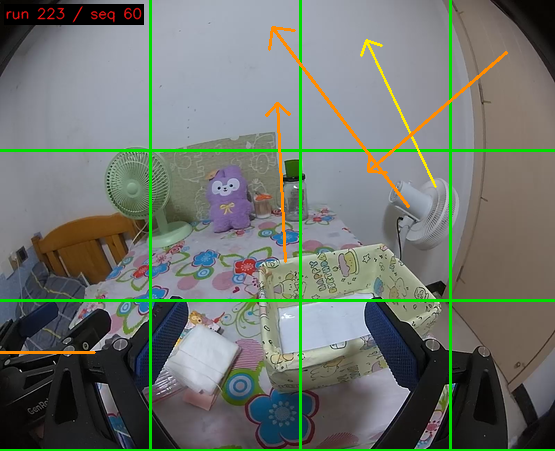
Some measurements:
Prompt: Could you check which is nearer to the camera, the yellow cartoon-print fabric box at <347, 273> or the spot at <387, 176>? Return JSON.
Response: {"value": "yellow cartoon-print fabric box at <347, 273>"}

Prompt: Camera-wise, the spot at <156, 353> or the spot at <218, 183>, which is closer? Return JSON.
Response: {"value": "spot at <156, 353>"}

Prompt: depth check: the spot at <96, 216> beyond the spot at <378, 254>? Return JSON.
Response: {"value": true}

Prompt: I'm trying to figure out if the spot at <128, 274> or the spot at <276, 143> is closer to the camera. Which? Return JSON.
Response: {"value": "spot at <128, 274>"}

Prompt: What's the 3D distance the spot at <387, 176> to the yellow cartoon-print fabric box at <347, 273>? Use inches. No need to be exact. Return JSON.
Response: {"value_in": 26}

